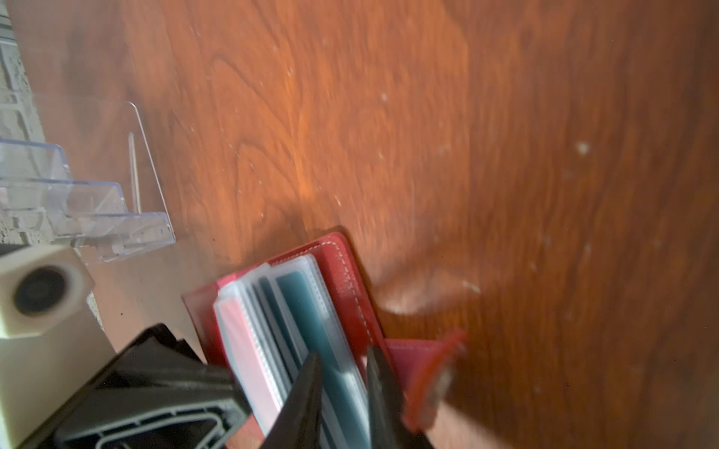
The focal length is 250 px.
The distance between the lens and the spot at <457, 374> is 8.1 cm.
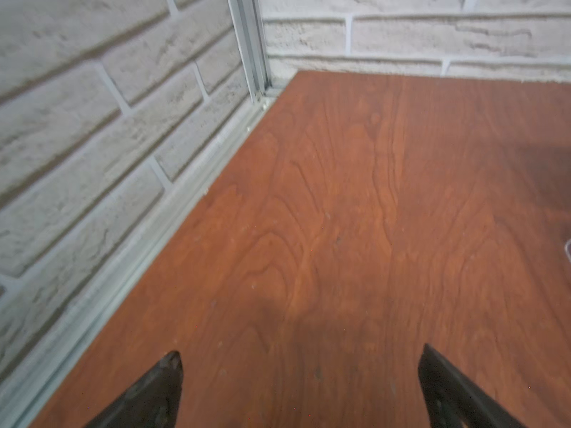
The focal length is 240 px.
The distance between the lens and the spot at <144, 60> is 26.9 cm.
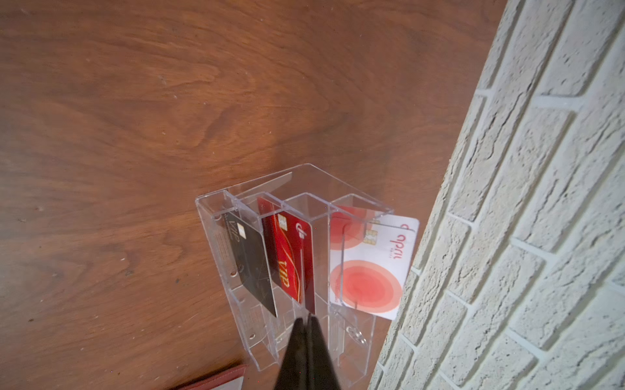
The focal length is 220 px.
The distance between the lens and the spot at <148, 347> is 19.5 cm.
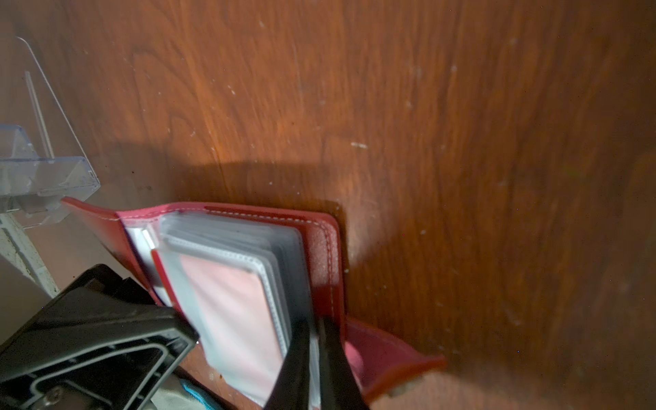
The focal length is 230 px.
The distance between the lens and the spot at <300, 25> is 6.4 cm.
